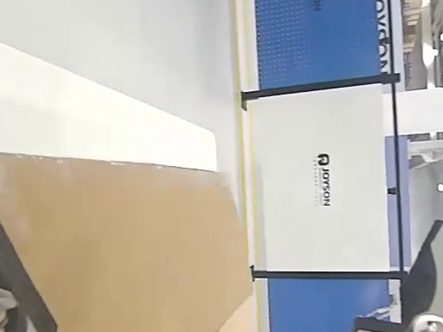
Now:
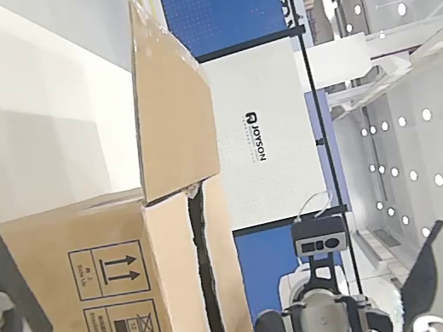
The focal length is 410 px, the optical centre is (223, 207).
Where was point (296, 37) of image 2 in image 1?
[389, 84]
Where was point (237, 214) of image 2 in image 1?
[288, 256]
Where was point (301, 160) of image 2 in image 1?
[368, 213]
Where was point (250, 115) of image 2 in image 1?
[323, 156]
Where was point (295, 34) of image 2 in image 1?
[388, 81]
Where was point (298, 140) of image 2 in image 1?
[369, 191]
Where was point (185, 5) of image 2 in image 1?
[278, 33]
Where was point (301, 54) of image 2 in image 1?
[389, 98]
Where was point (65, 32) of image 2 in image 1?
[151, 46]
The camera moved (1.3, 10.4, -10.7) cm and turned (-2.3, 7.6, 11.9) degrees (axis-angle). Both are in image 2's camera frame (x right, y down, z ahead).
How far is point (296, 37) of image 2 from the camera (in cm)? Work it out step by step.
In image 1: (389, 84)
Lens distortion: small
With the camera's turn undone = (389, 84) rotated by (2.3, -7.6, -11.9) degrees = (301, 46)
Disparity in y = 46 - 37 = 9 px, too small to triangulate
Depth by eye ≈ 292.4 cm
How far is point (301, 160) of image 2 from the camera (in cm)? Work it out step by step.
In image 1: (368, 213)
Lens distortion: small
With the camera's turn undone = (368, 213) rotated by (2.3, -7.6, -11.9) degrees = (306, 173)
Disparity in y = 173 - 160 = 13 px
Pixels from centre = 173 - 207 = -34 px
Depth = (focal length * move down - pixels from centre * move ahead) / disparity = (410 * 10.4 - (-34) * (-10.7)) / 13 = (4264 - 363.8) / 13 = 3900.2 / 13 = 300.0 cm
